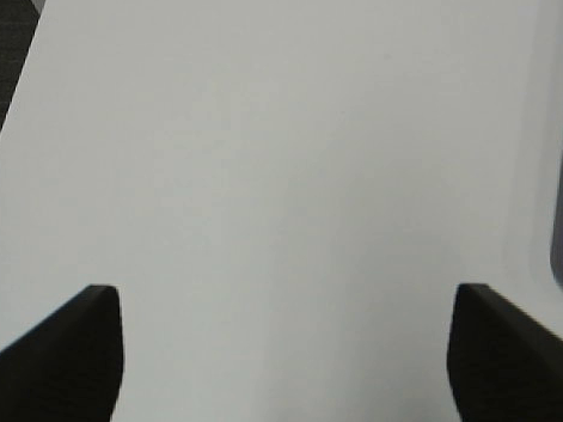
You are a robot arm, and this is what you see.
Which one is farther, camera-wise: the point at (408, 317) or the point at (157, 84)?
point at (157, 84)
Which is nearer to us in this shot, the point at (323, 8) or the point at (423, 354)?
point at (423, 354)
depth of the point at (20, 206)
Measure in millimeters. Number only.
430
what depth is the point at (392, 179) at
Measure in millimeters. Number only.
424
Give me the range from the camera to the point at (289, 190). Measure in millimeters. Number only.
425
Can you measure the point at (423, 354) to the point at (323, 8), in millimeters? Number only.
284
